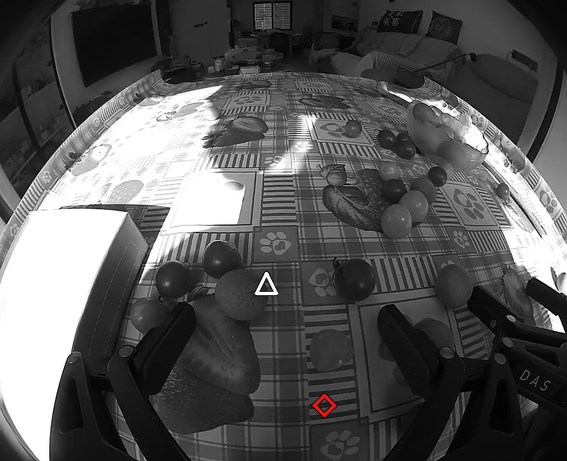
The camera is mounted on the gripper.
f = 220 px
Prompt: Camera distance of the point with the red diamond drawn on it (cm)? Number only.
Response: 8.4

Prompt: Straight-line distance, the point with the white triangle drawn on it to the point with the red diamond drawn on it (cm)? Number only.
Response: 7.5

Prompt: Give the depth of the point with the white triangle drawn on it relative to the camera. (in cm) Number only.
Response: 12.4

